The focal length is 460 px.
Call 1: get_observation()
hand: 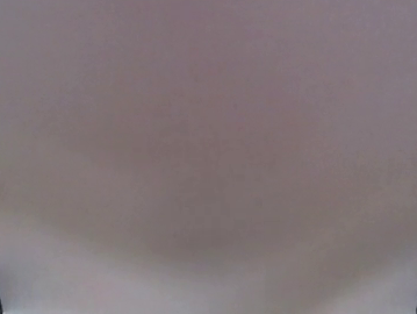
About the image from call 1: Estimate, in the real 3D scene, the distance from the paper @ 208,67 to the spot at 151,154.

approx 1.8 centimeters

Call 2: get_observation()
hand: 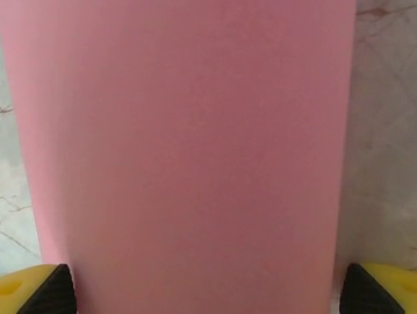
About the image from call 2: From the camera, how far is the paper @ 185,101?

Close to 8.1 centimeters.

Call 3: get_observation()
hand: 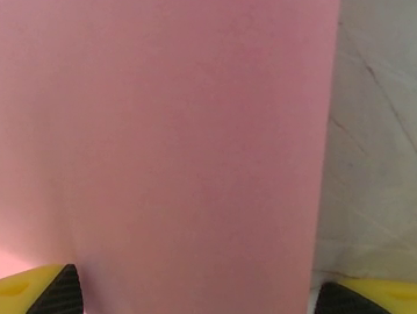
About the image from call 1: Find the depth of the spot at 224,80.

The spot at 224,80 sits about 6.9 centimeters away.

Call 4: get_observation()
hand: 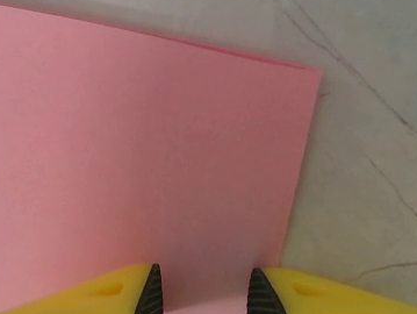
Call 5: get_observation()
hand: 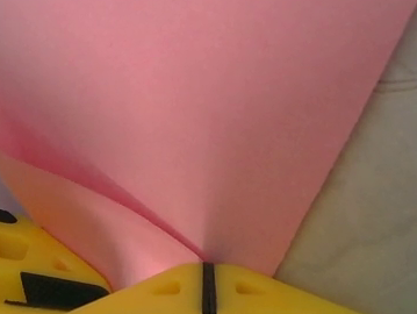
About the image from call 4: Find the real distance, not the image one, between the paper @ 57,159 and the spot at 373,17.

I'd say 6.8 centimeters.

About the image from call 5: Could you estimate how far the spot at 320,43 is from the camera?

Around 6.0 centimeters.

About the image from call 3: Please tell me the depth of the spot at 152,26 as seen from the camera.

Depth: 6.5 centimeters.

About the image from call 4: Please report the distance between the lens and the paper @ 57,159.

I'd say 9.7 centimeters.

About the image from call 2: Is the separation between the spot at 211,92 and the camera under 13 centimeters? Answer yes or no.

yes

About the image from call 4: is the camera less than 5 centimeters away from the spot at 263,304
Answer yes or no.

no

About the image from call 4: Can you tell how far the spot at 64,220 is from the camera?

I'd say 10.2 centimeters.

